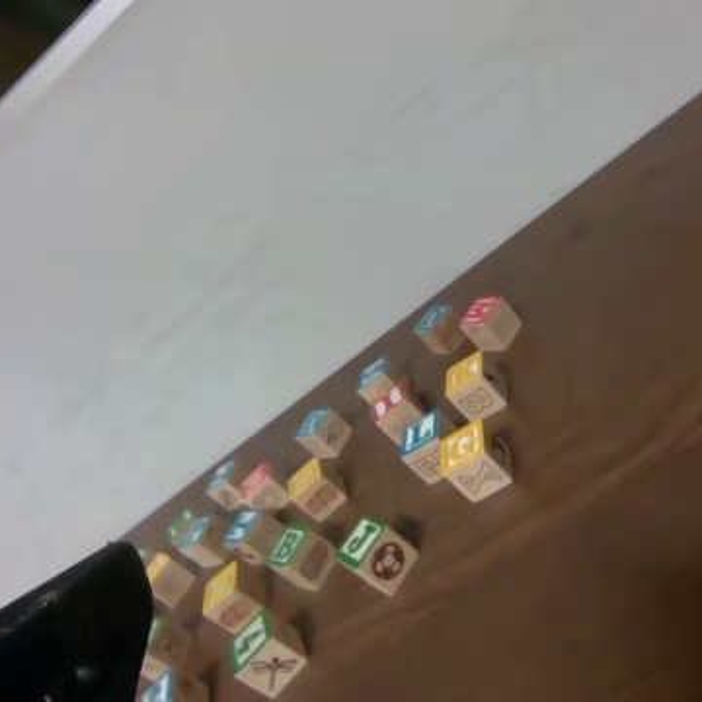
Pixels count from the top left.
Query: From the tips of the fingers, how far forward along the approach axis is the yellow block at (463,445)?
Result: 9.3 inches.
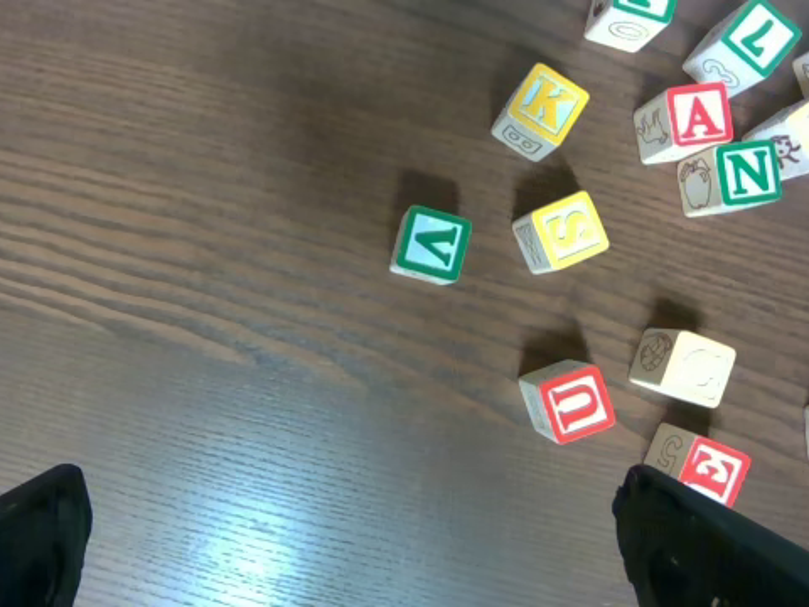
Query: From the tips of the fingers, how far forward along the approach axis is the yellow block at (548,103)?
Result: 8.1 inches.
